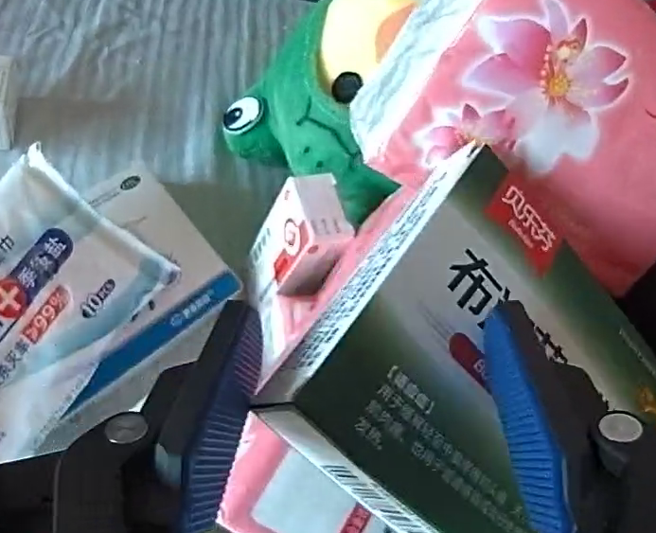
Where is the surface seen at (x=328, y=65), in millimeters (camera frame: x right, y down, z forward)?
(0, -78, 219)

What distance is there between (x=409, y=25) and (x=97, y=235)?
13.0cm

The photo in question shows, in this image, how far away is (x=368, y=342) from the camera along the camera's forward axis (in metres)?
0.11

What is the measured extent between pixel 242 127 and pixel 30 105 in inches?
4.23

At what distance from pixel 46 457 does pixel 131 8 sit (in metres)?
0.28

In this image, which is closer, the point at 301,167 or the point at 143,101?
the point at 301,167

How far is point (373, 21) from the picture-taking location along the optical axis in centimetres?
21.8

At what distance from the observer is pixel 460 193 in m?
0.13

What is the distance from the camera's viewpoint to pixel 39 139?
246 mm

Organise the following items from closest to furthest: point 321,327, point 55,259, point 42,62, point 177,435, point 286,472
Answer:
1. point 177,435
2. point 321,327
3. point 286,472
4. point 55,259
5. point 42,62

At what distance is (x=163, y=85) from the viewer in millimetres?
283

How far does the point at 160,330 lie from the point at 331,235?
0.254ft

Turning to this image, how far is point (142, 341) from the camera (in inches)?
8.29

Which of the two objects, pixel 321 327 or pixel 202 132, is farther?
pixel 202 132

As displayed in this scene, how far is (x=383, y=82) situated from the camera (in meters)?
0.17

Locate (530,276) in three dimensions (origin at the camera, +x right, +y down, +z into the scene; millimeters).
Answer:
(48, 3, 133)

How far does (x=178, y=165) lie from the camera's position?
268 mm

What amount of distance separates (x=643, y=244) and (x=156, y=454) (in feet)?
0.54

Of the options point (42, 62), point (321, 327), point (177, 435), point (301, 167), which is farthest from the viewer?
point (42, 62)

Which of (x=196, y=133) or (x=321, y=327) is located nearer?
(x=321, y=327)

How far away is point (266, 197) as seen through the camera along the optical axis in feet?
0.91

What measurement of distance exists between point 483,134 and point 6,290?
0.529ft

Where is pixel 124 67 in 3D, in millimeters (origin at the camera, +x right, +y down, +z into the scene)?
(-107, -99, 278)
